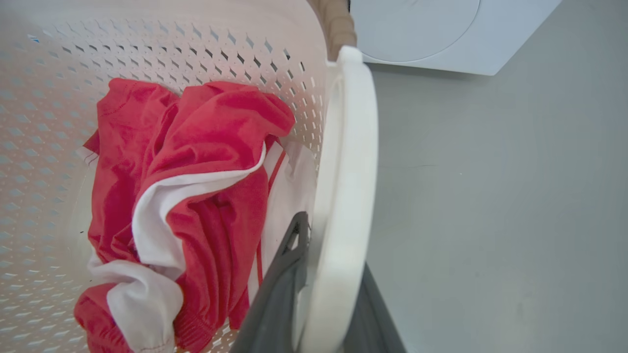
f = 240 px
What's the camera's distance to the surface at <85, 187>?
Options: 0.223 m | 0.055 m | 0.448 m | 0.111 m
0.223 m
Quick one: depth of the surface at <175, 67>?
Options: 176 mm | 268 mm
176 mm
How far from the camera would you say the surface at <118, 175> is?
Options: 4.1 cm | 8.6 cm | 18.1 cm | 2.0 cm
18.1 cm
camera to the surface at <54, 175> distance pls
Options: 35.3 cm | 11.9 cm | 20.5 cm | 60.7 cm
20.5 cm
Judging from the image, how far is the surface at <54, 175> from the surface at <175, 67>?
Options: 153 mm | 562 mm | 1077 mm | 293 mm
153 mm
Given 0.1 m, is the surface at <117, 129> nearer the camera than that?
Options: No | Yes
No
